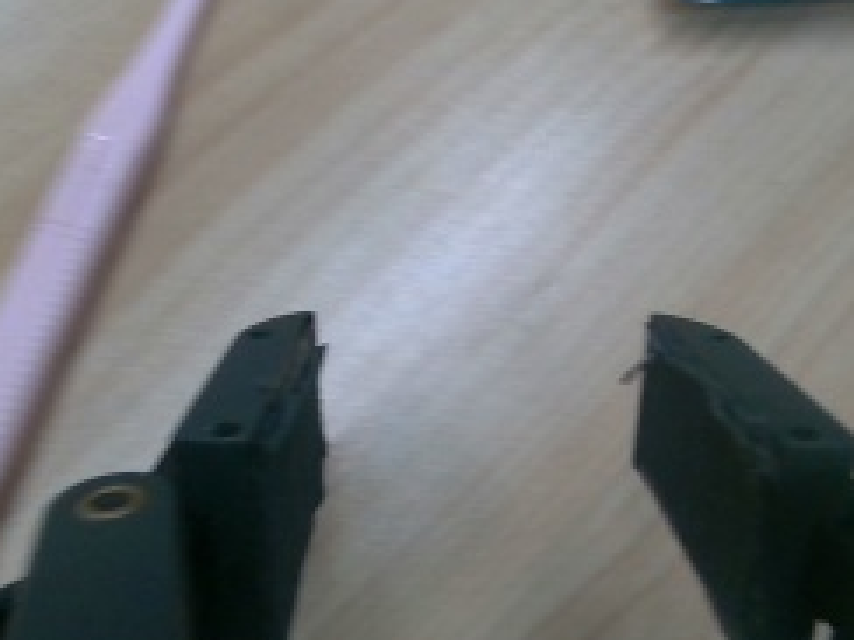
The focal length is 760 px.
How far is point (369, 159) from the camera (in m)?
0.149
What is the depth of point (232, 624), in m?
0.081
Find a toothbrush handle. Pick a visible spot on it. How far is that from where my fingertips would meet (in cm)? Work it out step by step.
Where the fingertips would meet: at (502, 398), depth ≈ 11.2 cm
Toothbrush handle: at (68, 243), depth ≈ 13.7 cm
Forward = object depth - fingertip depth = 13.7 - 11.2 = 2.5 cm
Right of the fingertips ≈ -7.6 cm
Down from the fingertips ≈ -2.8 cm
Distance = √(forward² + right² + down²) = √(2.5² + (-7.6)² + (-2.8)²) = 8.5 cm
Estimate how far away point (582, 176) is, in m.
0.152
